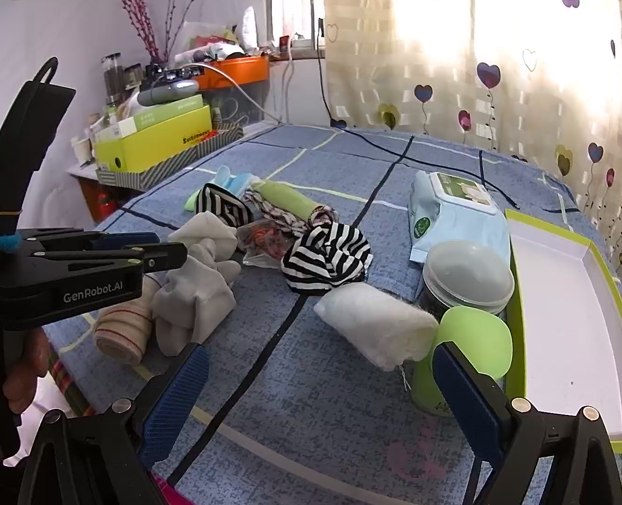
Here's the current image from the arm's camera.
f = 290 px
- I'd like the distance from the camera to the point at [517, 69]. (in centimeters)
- about 39.8 cm
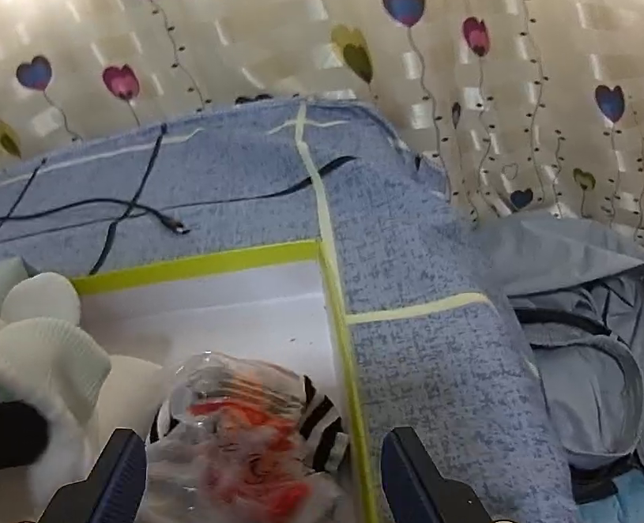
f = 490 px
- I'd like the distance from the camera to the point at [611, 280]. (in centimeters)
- about 51.6 cm
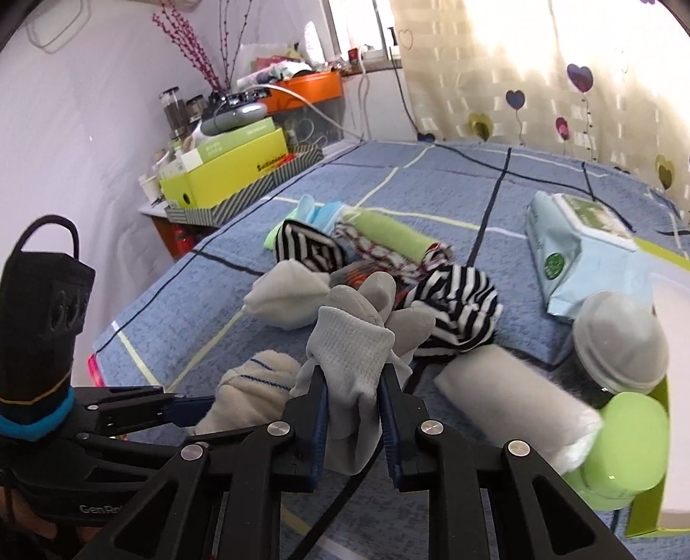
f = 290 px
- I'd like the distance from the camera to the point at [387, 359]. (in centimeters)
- about 11.5 cm
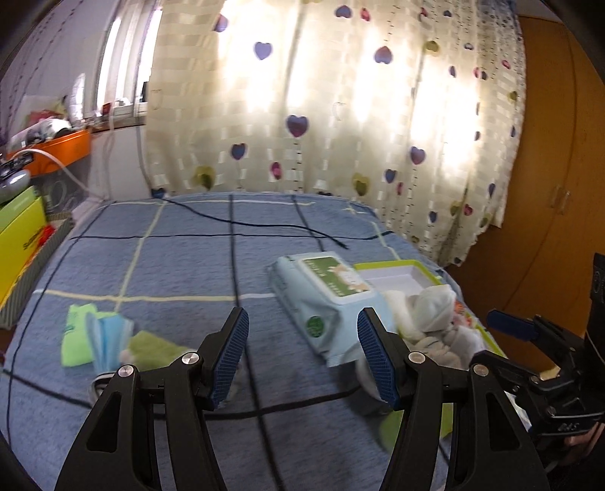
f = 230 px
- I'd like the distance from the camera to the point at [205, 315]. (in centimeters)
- about 26.1 cm
